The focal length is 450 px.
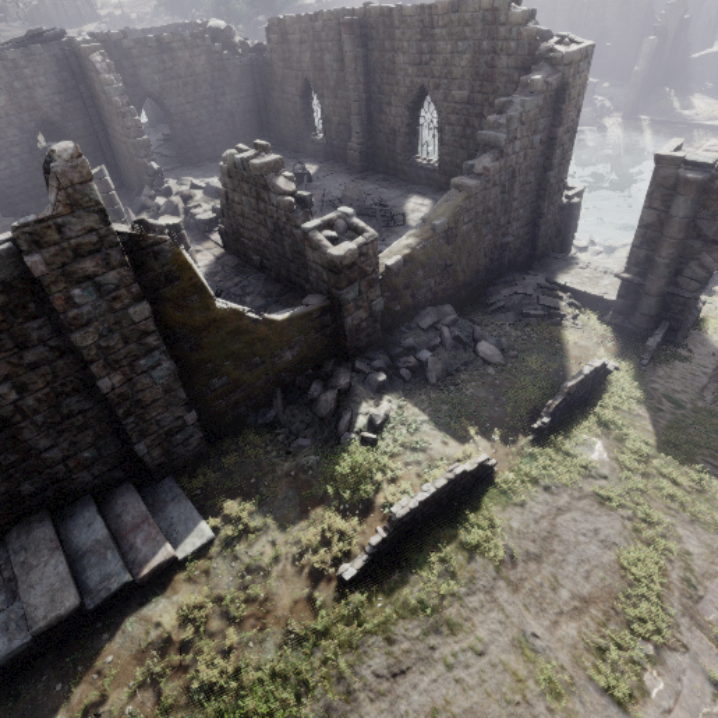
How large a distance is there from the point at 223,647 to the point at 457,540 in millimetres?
4451

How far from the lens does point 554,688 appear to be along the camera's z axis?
6943 millimetres

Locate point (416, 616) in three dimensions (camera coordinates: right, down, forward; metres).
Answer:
(0.94, 4.24, 7.72)

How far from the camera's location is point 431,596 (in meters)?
7.98

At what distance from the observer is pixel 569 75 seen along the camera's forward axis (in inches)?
526

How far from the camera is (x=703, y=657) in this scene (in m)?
7.16

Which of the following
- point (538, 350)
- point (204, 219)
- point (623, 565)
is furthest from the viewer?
point (204, 219)

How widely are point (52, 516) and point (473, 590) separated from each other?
26.9 ft

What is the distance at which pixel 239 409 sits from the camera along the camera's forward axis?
11.1 metres

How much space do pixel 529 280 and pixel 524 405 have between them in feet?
20.6

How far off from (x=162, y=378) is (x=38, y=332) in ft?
7.41

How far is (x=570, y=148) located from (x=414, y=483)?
13212 millimetres

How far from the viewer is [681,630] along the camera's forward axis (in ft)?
24.4

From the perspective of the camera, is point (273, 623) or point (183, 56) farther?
point (183, 56)

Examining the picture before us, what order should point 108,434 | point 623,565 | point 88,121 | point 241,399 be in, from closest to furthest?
point 623,565 → point 108,434 → point 241,399 → point 88,121

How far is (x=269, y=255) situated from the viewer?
1401cm

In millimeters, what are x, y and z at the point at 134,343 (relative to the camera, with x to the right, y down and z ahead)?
(-4182, -309, 8283)

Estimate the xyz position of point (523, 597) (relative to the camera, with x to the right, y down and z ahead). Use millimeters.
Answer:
(2792, 4017, 7912)

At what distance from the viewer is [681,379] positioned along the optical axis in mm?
12486

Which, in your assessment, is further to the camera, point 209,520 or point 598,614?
point 209,520

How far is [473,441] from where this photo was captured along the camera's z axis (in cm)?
1090

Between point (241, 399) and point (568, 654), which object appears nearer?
point (568, 654)

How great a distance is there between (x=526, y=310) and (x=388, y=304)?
5.37 m
